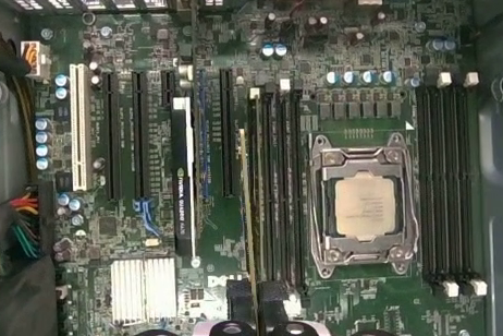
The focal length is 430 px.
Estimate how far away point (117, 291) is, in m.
0.294
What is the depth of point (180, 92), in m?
0.307
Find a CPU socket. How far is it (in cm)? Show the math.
Position in the image: (360, 207)
Opposite edges: (363, 148), (365, 263)
Span in the image = sqrt((365 - 363)**2 + (263 - 148)**2) = 115 px
True span ~ 8.3 cm
Distance = focal length * true span / span in the image = 430 * 8.3 / 115 = 31.0 cm
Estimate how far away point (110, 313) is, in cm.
30.4
